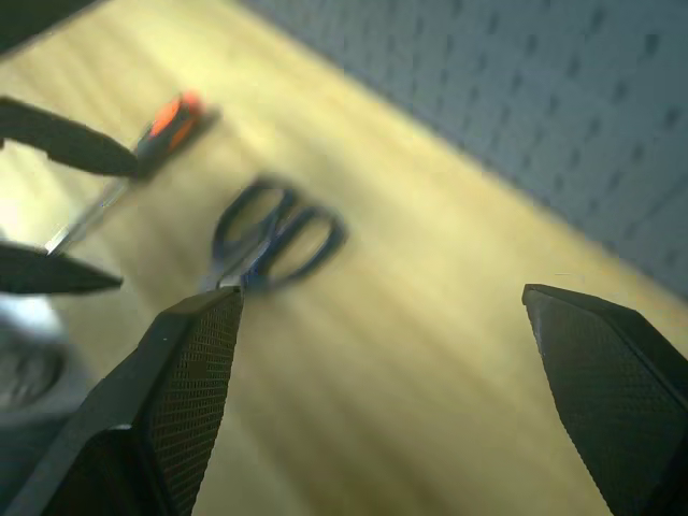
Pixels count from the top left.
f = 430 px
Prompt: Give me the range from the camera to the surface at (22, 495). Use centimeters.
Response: 5.4 cm

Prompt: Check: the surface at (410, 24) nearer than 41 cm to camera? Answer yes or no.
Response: yes

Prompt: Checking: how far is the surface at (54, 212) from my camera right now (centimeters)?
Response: 34.3 cm

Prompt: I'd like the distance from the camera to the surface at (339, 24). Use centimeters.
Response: 32.0 cm

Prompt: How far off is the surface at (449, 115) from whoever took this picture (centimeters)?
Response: 29.3 cm

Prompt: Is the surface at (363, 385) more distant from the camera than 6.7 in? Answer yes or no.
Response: yes

